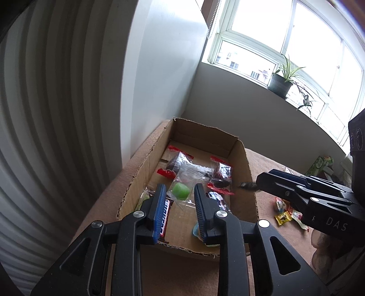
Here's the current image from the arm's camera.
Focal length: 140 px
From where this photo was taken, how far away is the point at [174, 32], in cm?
22.1 cm

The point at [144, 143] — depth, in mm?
325 mm

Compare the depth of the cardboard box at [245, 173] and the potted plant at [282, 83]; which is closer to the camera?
the cardboard box

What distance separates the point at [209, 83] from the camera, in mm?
696 mm

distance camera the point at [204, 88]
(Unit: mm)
722 mm

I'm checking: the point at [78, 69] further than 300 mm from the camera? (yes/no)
no

